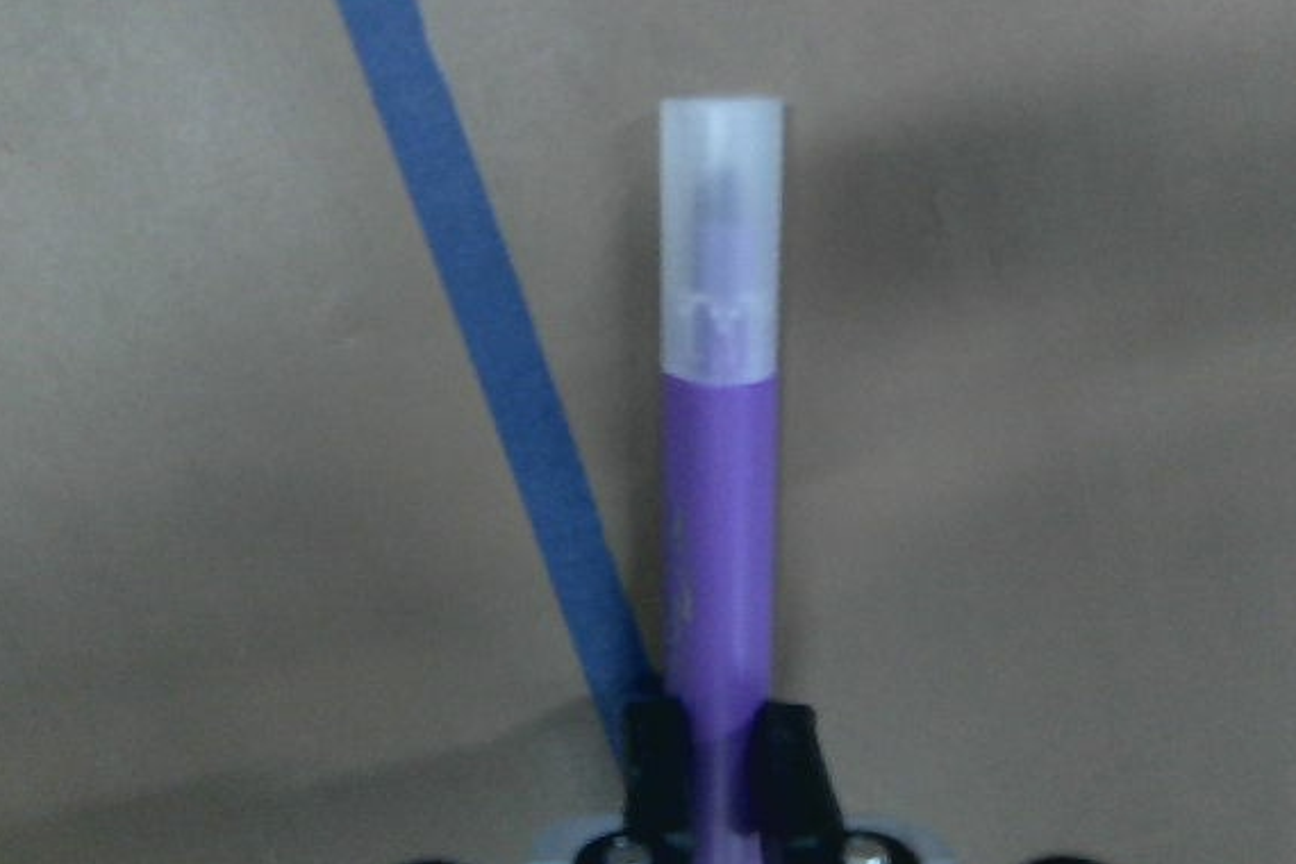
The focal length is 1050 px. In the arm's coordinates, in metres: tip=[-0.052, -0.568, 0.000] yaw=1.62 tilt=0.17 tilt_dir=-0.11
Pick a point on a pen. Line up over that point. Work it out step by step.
Pen: pixel (719, 142)
Spot straight below the gripper: (727, 757)
Gap right in the picture ≈ -0.001 m
Gap up in the picture ≈ 0.092 m
Picture right, in the arm's axes = (cos(yaw), sin(yaw)) = (cos(1.62), sin(1.62)) = (-0.049, 0.999)
Picture up, in the arm's axes = (-sin(yaw), cos(yaw)) = (-0.999, -0.049)
Move = gap right * picture right + gap up * picture up = -0.001 * (-0.049, 0.999) + 0.092 * (-0.999, -0.049) = (-0.092, -0.006) m
Target = tip + move = (-0.052, -0.568) + (-0.092, -0.006) = (-0.144, -0.574) m
Distance to move = sqrt((-0.092)^2 + (-0.006)^2) = 0.092 m
Lined up before moving (within 0.02 m)? 0.092 >= 0.02, so no
